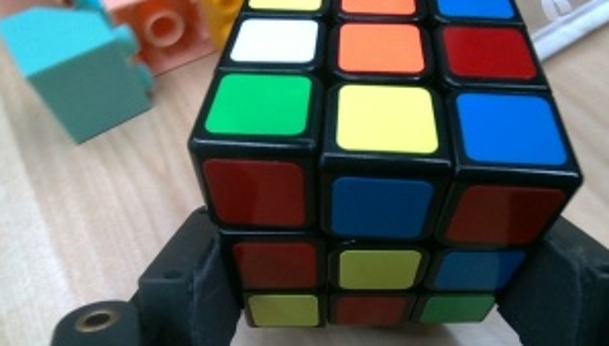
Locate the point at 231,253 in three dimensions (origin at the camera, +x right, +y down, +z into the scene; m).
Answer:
(-0.012, 0.014, 0.077)

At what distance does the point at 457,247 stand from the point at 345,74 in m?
0.03

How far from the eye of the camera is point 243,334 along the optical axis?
0.392ft

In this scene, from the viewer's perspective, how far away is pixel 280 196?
0.07 metres

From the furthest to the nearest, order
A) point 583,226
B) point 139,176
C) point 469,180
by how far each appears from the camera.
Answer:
point 139,176 > point 583,226 > point 469,180

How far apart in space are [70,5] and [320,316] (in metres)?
0.18

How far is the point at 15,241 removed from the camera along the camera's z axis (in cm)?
14.0

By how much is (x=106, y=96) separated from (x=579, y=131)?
16.5 centimetres

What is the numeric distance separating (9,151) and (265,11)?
0.13m

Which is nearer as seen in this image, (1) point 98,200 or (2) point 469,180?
(2) point 469,180

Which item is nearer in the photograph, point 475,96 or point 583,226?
point 475,96

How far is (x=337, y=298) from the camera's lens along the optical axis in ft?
0.27

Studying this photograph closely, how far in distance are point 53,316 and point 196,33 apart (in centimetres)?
11.1

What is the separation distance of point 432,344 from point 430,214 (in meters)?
0.07

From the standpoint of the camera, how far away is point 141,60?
173mm

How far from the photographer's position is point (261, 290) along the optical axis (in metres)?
0.08

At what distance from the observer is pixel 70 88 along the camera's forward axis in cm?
14.5

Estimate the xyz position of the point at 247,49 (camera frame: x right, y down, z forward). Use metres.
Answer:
(-0.009, -0.020, 0.074)

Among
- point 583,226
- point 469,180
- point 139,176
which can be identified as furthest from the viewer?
point 139,176

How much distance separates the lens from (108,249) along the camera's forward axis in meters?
0.14

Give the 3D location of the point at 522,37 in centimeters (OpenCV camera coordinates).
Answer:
(3.7, -2.3, 7.5)

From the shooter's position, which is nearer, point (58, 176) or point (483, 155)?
point (483, 155)

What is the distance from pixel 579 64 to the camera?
17.2cm
